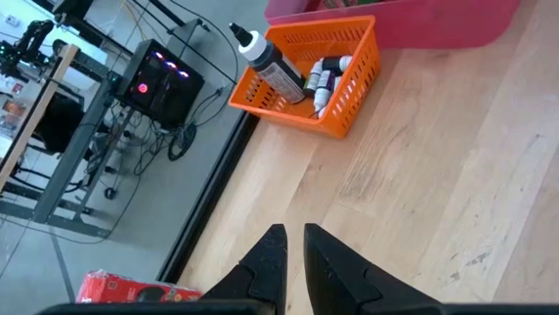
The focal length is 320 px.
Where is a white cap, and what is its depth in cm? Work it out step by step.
Pixel: (252, 50)
Edges: (245, 56), (261, 36)
Size in pixels = √((261 - 245)² + (56 - 36)²) = 26 px
Real size ≈ 2.5 cm
Depth = focal length · real size / size in pixels = 320 · 2.5 / 26 = 30.8 cm
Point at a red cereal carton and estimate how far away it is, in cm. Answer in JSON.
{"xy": [107, 288], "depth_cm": 28.9}
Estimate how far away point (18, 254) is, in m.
3.91
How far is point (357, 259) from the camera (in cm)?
7.7
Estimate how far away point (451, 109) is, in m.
0.26
